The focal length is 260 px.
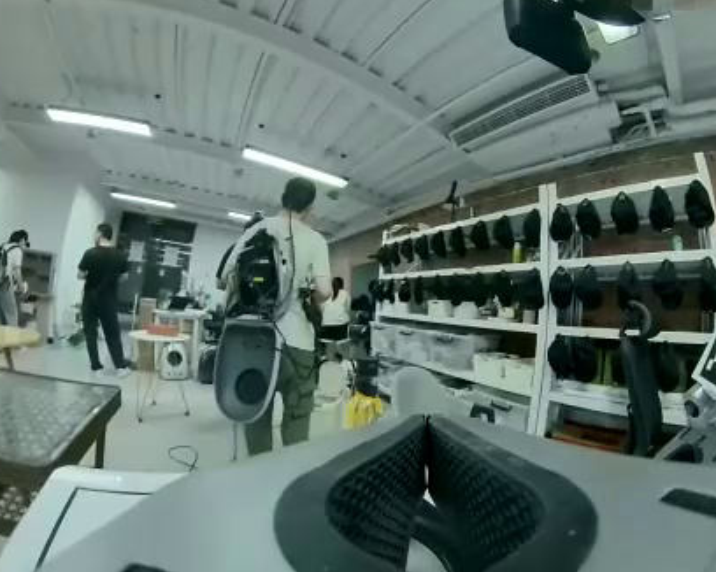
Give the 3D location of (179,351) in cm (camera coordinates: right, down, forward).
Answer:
(-217.4, 77.0, 303.1)

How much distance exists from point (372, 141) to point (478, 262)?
72.92 inches

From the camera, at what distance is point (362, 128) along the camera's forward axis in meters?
2.711

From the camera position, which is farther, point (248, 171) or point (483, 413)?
point (248, 171)

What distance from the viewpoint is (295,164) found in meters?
2.923

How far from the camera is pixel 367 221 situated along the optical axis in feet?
15.635

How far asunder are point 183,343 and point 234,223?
112.62 inches

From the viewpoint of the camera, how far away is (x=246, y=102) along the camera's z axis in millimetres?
2438

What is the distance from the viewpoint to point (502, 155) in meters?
2.142

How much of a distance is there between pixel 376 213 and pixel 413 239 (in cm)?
206.0

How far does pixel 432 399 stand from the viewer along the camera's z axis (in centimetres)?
118.3

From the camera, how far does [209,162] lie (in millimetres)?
3728

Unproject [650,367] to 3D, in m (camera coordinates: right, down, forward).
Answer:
(1.275, 0.382, 0.716)

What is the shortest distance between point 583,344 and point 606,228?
3.548 feet

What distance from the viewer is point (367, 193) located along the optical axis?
4.255 metres

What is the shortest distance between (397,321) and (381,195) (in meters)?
2.347

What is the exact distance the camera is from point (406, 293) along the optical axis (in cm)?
271.9

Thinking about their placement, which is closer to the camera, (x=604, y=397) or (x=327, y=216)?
(x=604, y=397)

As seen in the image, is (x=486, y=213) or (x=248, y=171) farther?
(x=248, y=171)

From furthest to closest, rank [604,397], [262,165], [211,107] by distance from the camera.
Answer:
[262,165] → [211,107] → [604,397]

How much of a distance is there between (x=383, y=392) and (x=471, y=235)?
1961mm

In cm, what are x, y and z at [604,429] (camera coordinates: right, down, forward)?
(177.8, 111.2, 130.6)

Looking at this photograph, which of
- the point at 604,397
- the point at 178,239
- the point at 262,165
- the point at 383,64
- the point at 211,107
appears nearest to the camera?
the point at 604,397
